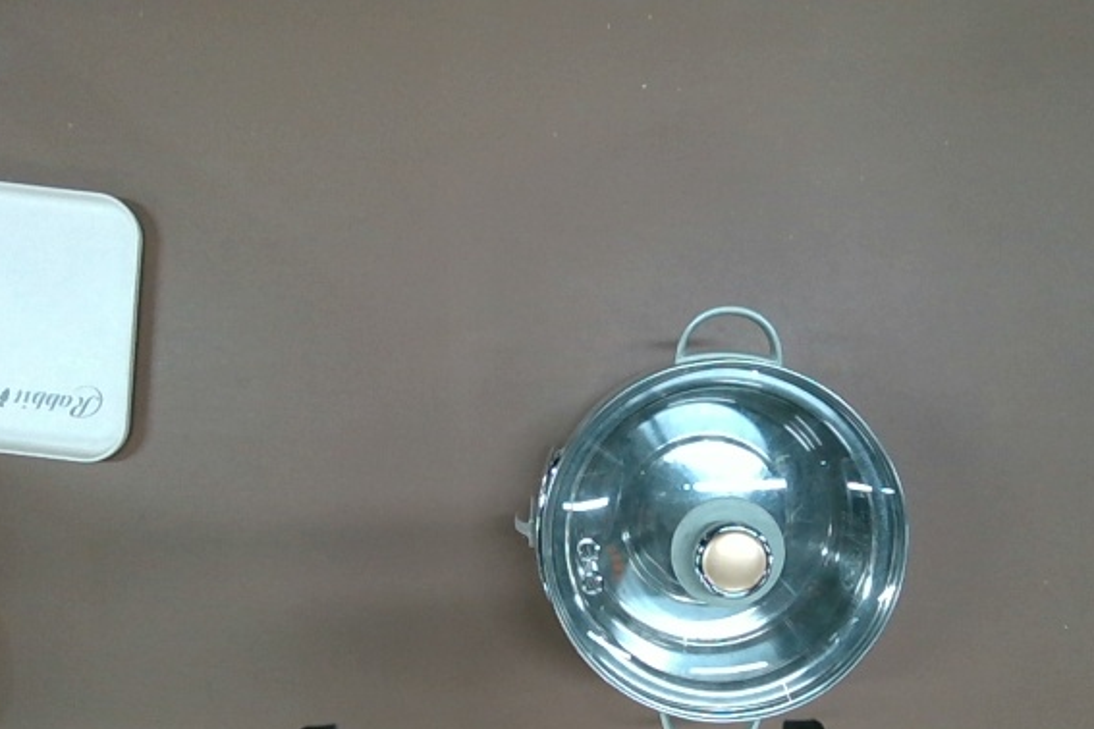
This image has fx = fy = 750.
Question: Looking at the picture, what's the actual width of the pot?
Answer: Around 24.2 centimeters

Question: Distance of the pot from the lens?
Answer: Around 44.7 centimeters

